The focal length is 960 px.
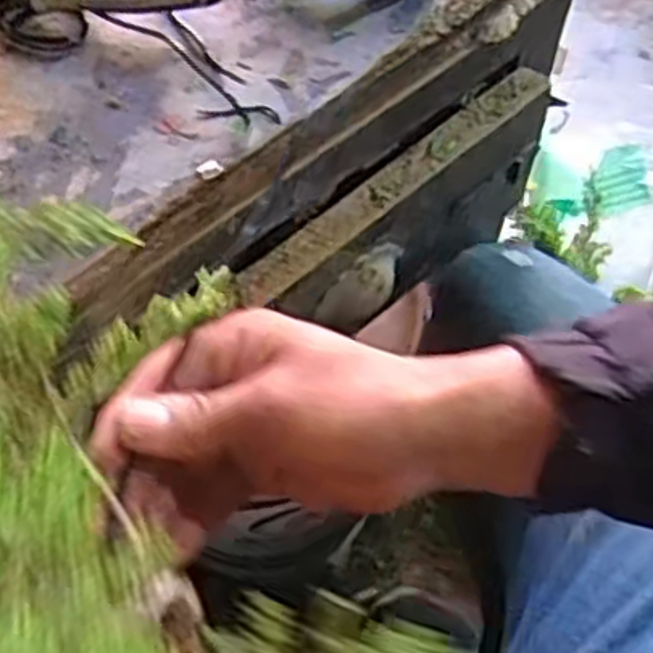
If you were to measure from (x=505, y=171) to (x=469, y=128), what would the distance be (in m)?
0.07

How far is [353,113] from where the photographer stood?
1.655 ft

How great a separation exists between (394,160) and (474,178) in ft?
0.21

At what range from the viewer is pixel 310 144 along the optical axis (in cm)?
49.3

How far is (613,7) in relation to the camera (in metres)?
1.45

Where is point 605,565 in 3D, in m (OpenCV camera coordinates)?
(0.151, 0.126, 0.561)

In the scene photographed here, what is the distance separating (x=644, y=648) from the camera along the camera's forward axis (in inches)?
20.46

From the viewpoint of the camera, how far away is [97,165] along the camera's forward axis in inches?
17.99

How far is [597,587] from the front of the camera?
0.56 metres

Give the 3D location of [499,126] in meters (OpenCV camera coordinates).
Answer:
(0.103, -0.120, 0.569)

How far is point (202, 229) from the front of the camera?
0.47 m

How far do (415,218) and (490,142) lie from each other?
0.210ft

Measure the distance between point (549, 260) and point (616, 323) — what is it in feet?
1.09

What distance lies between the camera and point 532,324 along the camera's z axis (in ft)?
2.20

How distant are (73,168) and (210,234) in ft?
0.25

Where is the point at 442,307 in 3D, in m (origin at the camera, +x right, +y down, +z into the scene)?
(0.080, -0.016, 0.683)

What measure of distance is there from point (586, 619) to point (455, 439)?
21.7cm

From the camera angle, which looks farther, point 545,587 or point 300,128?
point 545,587

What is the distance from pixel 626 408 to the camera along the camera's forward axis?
37.0 centimetres
